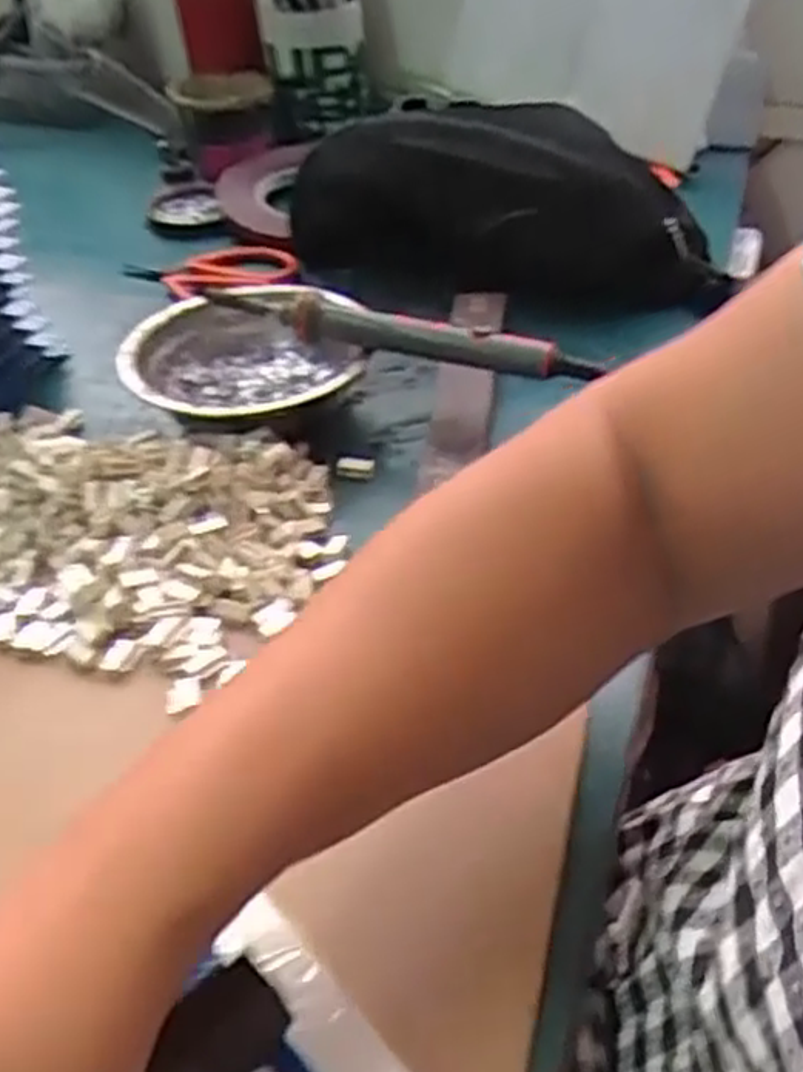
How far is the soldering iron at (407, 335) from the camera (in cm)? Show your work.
Opposite edges: (206, 291), (603, 377)
Real span across the view ~ 20.4 cm
Span in the image = sqrt((603 - 206)**2 + (377 - 291)**2) = 406 px
Focal length ~ 1030 px
Depth = focal length * real span / span in the image = 1030 * 20.4 / 406 = 51.8 cm
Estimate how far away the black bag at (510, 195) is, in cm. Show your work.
Opposite edges: (290, 216), (730, 279)
Real span across the view ~ 26.2 cm
Span in the image = sqrt((730 - 290)**2 + (279 - 216)**2) = 444 px
Depth = focal length * real span / span in the image = 1030 * 26.2 / 444 = 60.8 cm
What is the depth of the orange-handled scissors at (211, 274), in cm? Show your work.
Opposite edges: (134, 278), (290, 252)
Real span across the view ~ 9.9 cm
Span in the image = sqrt((290 - 134)**2 + (278 - 252)**2) = 158 px
Depth = focal length * real span / span in the image = 1030 * 9.9 / 158 = 64.5 cm
